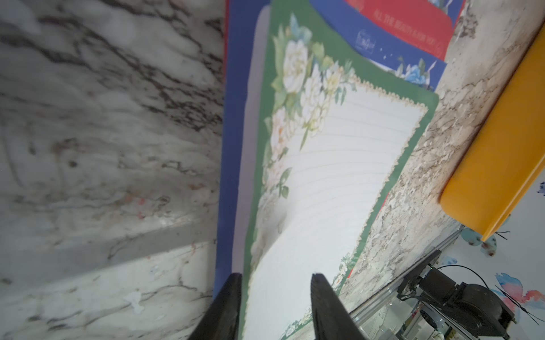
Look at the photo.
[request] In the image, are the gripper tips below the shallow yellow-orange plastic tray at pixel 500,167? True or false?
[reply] True.
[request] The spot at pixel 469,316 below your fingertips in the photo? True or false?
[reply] True.
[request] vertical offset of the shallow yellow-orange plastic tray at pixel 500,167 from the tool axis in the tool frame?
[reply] 21 mm down.
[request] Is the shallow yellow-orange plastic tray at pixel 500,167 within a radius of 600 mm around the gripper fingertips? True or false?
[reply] True.
